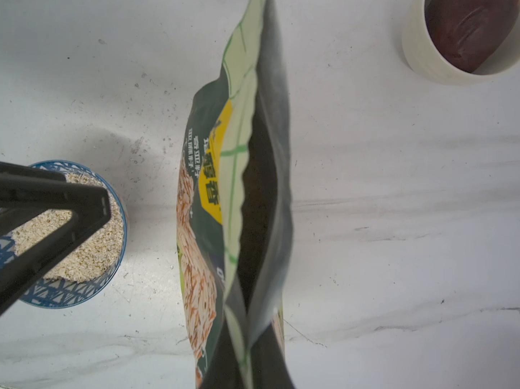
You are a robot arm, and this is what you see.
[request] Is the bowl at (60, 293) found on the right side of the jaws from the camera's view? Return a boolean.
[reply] False
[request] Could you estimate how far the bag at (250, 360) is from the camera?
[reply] Somewhere near 6.3 cm.
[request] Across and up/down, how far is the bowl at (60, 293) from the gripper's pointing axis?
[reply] Move the gripper 16.9 cm left and 9.8 cm down.
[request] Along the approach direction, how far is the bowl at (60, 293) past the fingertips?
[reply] 8.6 cm from the fingertips.
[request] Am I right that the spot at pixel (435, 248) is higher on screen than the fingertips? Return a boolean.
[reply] True.
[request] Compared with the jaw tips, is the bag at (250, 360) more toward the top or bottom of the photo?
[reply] The bag at (250, 360) is nearer the bottom of the photo than the jaw tips.
